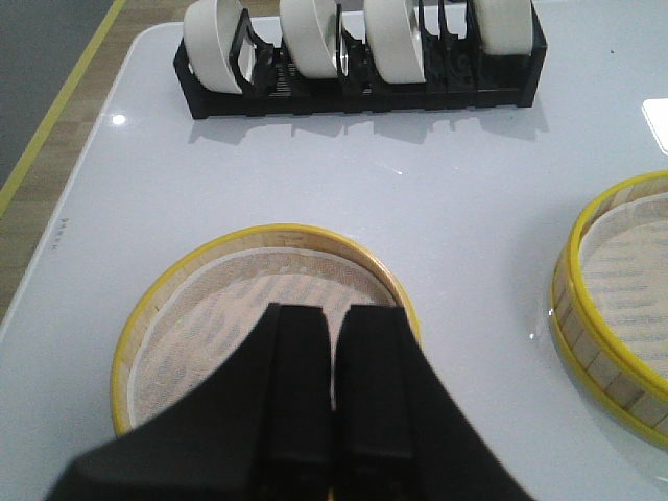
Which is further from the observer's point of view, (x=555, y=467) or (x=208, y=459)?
(x=555, y=467)

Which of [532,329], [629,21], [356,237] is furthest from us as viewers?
[629,21]

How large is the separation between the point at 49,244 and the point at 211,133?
0.209m

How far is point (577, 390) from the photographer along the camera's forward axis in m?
0.389

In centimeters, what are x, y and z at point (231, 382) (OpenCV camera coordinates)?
(-1.7, 2.5, 8.4)

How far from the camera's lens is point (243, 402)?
0.260 ft

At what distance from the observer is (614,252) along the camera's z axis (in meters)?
0.424

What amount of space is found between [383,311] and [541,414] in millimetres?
322

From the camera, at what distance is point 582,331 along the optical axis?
0.368m

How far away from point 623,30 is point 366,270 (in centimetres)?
51.0

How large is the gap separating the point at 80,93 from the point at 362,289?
1.992 meters

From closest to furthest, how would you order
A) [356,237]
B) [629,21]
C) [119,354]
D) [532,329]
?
1. [119,354]
2. [532,329]
3. [356,237]
4. [629,21]

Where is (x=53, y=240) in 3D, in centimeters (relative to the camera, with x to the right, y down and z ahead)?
(-28.4, 1.3, 52.1)

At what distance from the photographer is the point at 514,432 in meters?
0.375

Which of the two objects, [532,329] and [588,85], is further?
[588,85]

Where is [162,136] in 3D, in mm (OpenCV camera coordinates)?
(-203, -107, 605)

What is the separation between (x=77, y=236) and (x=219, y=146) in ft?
0.580

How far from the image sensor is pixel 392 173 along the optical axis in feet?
1.780

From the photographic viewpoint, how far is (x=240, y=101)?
60.5 centimetres

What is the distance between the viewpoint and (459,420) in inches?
3.19

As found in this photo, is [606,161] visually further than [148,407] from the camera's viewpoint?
Yes

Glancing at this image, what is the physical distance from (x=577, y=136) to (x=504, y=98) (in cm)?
8.8

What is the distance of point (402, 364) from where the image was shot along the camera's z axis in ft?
0.312
